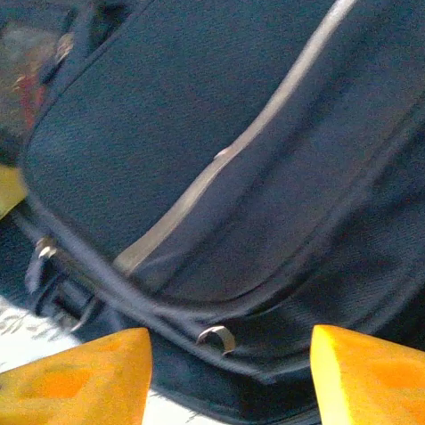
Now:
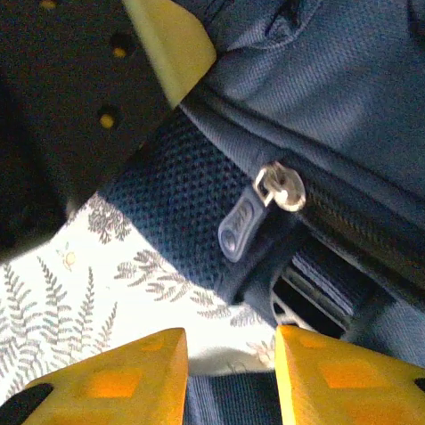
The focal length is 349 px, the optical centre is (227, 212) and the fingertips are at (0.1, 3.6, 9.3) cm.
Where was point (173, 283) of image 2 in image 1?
[14, 320]
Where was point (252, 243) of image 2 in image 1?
[41, 280]
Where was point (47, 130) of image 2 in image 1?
out of view
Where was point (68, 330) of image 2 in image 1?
out of view
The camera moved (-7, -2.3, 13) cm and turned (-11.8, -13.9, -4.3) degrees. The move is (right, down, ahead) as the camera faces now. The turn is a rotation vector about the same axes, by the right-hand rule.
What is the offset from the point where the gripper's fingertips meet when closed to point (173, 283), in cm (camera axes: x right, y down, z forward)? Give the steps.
In image 1: (14, 320)
Lens distortion: small
With the camera's turn undone = (14, 320) rotated by (11.8, 13.9, 4.3) degrees = (118, 227)
Parallax in y = 227 - 283 = -56 px
Pixels from centre = 227 - 212 = 15 px
Depth = (focal length * move down - pixels from centre * move ahead) / parallax = (349 * (-2.3) - 15 * 13) / (-56) = (-802.7 - 195) / (-56) = -997.7 / (-56) = 17.8 cm
Right of the camera = (x - centre x) * depth / focal length = (173 - 227) * 17.8 / 349 = -2.8 cm
Down from the camera = (y - centre y) * depth / focal length = (283 - 212) * 17.8 / 349 = 3.6 cm
Offset = (right, down, depth) - fingertips = (-2.8, 3.6, 17.8) - (0.1, 3.6, 9.3) = (-2.9, 0.0, 8.5) cm
Would closing now pinch that exact spot? no
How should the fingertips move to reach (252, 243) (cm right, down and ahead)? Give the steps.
In image 1: (41, 280)
Lens distortion: small
With the camera's turn undone = (41, 280) rotated by (11.8, 13.9, 4.3) degrees = (139, 195)
Parallax in x = 139 - 252 = -113 px
Pixels from centre = 139 - 227 = -88 px
Depth = (focal length * move right - pixels from centre * move ahead) / parallax = (349 * (-7) - (-88) * 13) / (-113) = (-2443 - (-1144)) / (-113) = -1299 / (-113) = 11.5 cm
Right of the camera = (x - centre x) * depth / focal length = (252 - 227) * 11.5 / 349 = 0.8 cm
Down from the camera = (y - centre y) * depth / focal length = (243 - 212) * 11.5 / 349 = 1.0 cm
Offset = (right, down, depth) - fingertips = (0.8, 1.0, 11.5) - (0.1, 3.6, 9.3) = (0.7, -2.6, 2.2) cm
Would closing now pinch that exact spot? no
